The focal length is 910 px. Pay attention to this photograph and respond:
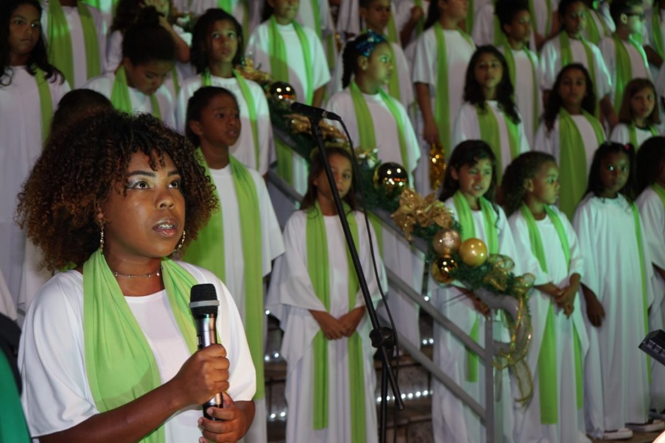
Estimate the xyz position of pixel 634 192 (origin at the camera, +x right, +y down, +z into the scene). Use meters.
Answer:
(2.29, -0.22, 6.89)

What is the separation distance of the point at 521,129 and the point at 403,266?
1.86 metres

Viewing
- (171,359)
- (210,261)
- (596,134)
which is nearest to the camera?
(171,359)

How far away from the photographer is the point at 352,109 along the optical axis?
6.40 metres

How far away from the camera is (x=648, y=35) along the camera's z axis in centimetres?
1009

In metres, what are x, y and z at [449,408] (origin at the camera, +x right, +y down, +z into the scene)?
(0.70, 1.12, 5.42)

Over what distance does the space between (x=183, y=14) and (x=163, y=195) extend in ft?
14.5

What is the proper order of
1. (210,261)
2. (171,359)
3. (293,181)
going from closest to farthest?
(171,359) < (210,261) < (293,181)

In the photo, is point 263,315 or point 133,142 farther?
point 263,315

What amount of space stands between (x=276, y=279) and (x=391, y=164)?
41.3 inches

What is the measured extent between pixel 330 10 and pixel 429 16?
0.91 meters

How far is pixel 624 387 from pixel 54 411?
5142mm

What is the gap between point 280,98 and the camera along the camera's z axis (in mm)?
6082

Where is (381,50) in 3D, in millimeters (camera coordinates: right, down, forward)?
(347, -1215, 6434)

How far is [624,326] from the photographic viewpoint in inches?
257

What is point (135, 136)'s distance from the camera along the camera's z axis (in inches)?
97.2

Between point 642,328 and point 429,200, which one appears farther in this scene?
point 642,328

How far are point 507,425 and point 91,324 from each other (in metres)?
3.62

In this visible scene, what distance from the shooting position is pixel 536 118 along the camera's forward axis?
26.7 feet

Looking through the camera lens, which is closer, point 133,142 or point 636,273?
point 133,142

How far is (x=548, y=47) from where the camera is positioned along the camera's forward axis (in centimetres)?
859

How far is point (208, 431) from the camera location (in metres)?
2.16

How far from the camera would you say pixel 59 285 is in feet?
7.58
